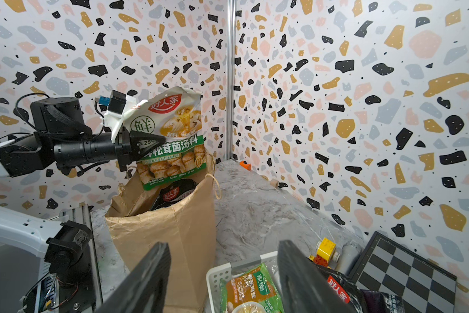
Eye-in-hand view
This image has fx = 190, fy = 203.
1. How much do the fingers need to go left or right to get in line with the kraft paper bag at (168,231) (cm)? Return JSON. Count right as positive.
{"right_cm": -10.8}
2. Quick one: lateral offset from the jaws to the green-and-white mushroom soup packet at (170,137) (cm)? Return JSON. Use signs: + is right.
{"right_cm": -12.7}
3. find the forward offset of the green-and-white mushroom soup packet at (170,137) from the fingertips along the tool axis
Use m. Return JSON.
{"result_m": 0.335}
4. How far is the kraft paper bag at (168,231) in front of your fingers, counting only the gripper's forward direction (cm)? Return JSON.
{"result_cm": 18.6}
